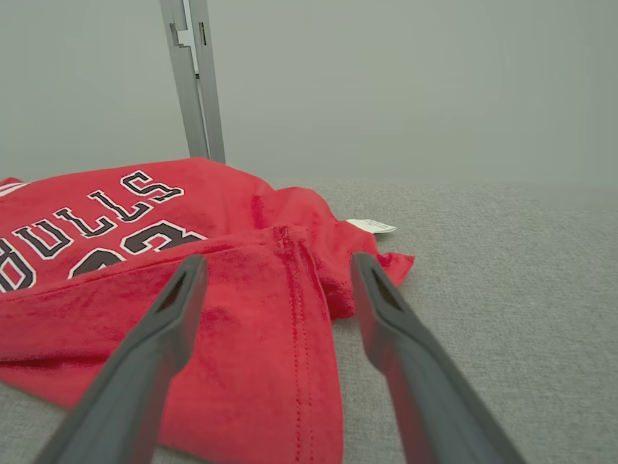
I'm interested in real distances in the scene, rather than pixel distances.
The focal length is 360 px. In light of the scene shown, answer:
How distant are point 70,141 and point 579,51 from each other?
0.952 meters

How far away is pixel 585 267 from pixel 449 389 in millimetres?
266

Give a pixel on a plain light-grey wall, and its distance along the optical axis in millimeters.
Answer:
(453,71), 641 millimeters

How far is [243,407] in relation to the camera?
0.147 metres

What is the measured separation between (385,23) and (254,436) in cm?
63.8

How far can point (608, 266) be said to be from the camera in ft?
0.904

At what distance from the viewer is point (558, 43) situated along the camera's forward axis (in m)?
0.617

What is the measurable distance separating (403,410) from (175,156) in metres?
0.742

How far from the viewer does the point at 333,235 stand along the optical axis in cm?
25.2

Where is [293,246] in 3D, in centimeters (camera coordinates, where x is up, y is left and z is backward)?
(-0.7, 0.8, -18.4)

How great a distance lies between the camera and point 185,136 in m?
0.702

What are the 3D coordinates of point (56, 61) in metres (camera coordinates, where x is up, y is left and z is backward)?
(0.323, 0.474, -0.618)

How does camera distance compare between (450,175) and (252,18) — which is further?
(450,175)

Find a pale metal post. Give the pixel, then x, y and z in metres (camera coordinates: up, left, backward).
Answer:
(193, 71), at (0.294, 0.210, -0.636)

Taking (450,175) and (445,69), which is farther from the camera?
(450,175)

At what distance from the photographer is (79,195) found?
0.293m

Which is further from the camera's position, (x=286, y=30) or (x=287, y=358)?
(x=286, y=30)

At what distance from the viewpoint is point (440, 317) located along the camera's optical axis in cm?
22.3

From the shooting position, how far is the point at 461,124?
2.264 ft
